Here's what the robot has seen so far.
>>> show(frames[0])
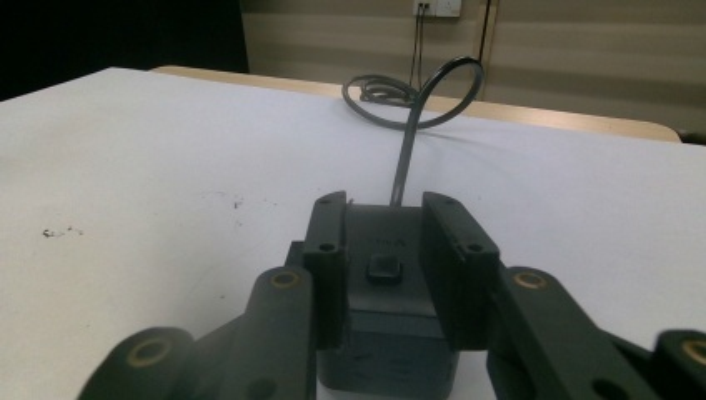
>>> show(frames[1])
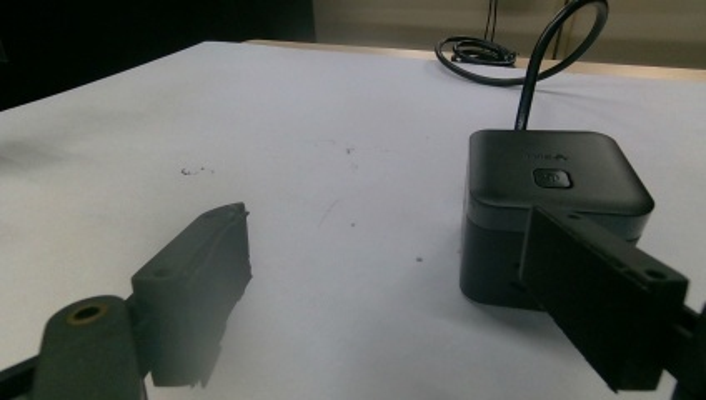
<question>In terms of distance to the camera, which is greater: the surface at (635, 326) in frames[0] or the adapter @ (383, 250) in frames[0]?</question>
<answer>surface at (635, 326) in frames[0]</answer>
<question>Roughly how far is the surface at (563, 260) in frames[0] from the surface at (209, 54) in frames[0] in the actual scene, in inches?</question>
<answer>49.2</answer>
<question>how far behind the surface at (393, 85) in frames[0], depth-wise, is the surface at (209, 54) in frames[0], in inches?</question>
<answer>28.5</answer>
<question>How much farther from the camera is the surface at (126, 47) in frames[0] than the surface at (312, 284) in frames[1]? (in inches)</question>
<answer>30.2</answer>
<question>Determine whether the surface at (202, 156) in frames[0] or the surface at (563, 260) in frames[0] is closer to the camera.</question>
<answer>surface at (563, 260) in frames[0]</answer>
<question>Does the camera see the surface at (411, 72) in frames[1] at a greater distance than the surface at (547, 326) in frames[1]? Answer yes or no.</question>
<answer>yes</answer>
